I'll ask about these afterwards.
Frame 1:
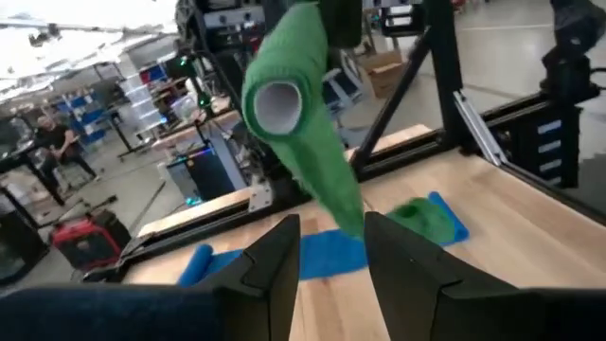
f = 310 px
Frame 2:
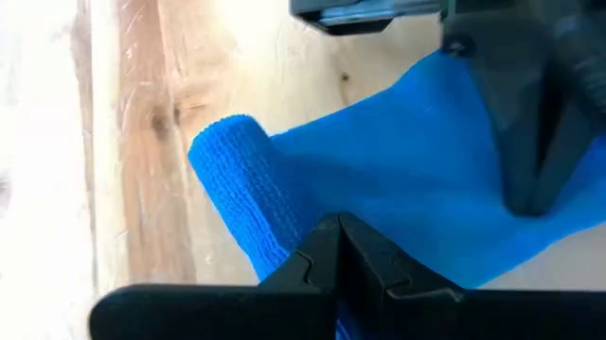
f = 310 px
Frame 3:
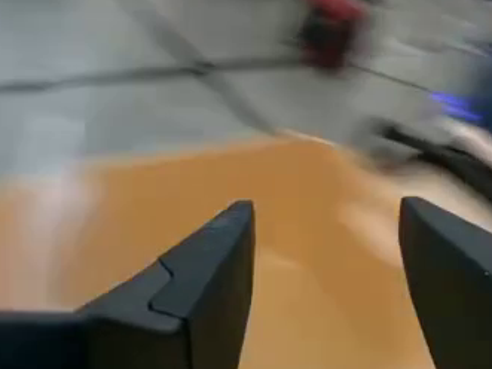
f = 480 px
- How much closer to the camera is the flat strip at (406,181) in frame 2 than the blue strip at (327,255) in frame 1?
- 14.0 inches
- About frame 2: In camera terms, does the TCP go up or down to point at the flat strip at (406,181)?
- up
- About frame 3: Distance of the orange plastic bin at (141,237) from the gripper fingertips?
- about 10.5 inches
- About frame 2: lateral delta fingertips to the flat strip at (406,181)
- right by 1.0 inches
